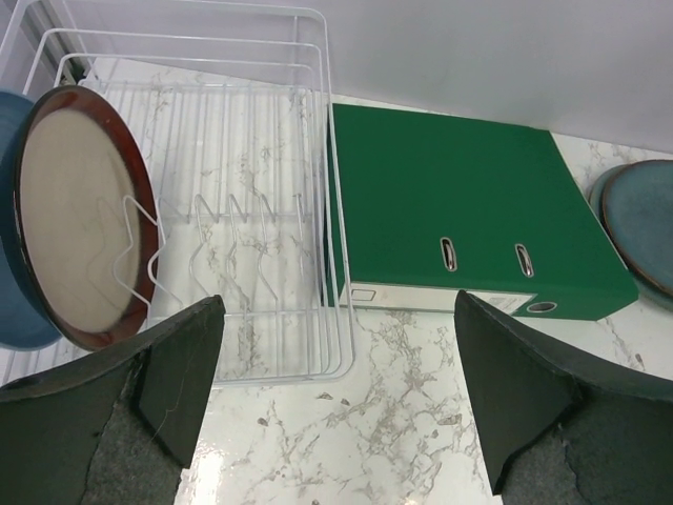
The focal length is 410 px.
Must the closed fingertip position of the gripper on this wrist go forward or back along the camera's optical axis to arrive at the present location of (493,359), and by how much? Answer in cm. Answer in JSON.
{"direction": "back", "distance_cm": 3.8}

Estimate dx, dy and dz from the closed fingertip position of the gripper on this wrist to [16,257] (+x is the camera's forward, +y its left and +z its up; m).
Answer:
(0.088, 0.189, 0.017)

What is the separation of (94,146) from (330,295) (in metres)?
0.250

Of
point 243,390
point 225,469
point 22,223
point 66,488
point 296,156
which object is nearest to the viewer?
point 66,488

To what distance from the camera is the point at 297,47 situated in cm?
50.3

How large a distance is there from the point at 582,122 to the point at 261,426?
56.7 cm

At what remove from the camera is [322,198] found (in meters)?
0.490

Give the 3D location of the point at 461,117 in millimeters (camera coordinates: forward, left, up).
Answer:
(559, -162, 186)

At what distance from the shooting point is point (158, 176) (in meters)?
0.476

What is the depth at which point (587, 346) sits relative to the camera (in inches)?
18.04

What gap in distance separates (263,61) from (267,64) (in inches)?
0.53

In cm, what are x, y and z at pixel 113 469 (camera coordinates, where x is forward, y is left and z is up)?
(7.8, 4.4, -4.1)

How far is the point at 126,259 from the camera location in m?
0.382

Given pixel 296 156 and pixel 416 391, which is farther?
pixel 296 156

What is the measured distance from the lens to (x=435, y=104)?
0.563 metres

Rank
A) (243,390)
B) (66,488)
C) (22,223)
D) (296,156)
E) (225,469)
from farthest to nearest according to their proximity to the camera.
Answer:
(296,156) → (243,390) → (225,469) → (22,223) → (66,488)

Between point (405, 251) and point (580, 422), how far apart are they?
1.088ft

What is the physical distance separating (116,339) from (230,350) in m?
0.107

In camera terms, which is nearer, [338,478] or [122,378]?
[122,378]

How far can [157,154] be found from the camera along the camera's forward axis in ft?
1.600

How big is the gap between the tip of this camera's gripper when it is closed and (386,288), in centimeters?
24.8

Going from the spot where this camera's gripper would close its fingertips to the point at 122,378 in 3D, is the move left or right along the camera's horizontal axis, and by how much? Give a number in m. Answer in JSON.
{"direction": "left", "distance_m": 0.042}

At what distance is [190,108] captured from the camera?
522 mm

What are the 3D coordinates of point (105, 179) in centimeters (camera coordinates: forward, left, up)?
(35.8, 20.8, 6.5)

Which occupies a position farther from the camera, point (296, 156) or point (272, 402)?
point (296, 156)

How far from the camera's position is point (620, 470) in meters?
0.062

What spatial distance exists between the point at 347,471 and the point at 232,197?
12.27 inches
